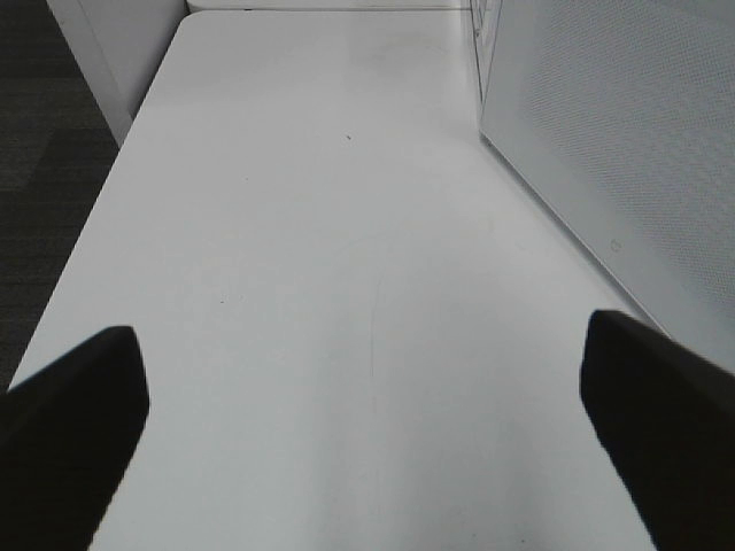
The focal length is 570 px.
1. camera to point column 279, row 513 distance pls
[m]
0.34 m
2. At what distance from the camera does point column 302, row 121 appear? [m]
0.57 m
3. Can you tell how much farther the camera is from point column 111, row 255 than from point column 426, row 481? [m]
0.12 m
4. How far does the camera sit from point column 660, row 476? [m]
0.10 m
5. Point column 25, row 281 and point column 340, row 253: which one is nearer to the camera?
point column 340, row 253
